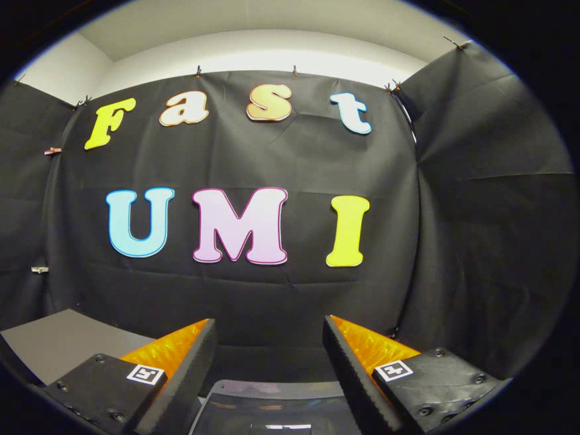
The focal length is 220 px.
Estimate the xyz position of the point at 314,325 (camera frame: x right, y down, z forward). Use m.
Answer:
(0.105, 0.478, 0.748)

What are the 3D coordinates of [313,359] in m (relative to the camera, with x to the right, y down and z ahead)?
(0.119, 0.682, 0.733)

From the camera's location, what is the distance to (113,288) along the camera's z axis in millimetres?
662

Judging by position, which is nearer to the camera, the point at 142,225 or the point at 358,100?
the point at 142,225

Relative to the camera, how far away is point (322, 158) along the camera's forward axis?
2.598ft

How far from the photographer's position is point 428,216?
75.6cm

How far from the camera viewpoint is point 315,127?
31.40 inches

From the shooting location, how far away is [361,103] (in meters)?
0.829

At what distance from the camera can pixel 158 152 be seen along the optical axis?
0.723m

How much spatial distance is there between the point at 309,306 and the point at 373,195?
1.774 ft

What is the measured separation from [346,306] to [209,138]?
0.922 meters

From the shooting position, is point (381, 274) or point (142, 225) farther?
point (381, 274)

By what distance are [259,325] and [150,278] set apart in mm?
482

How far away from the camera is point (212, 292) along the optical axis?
72.1cm

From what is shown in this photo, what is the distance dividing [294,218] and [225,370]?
0.809 m

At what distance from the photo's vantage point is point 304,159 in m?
0.784
